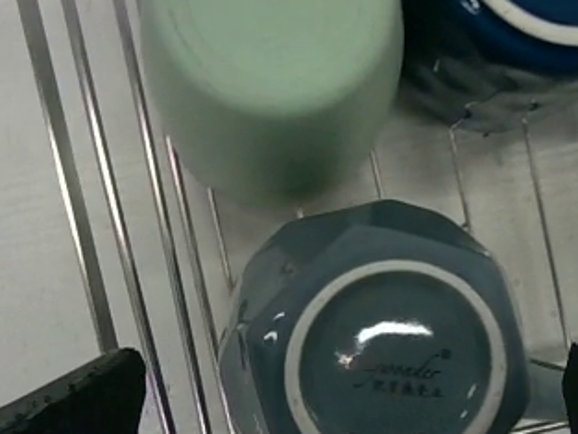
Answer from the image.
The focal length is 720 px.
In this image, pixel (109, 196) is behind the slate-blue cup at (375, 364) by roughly 0.14 metres.
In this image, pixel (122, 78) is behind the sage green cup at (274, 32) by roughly 0.14 metres.
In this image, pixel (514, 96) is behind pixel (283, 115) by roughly 0.05 metres.
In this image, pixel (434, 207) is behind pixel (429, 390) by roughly 0.14 metres.
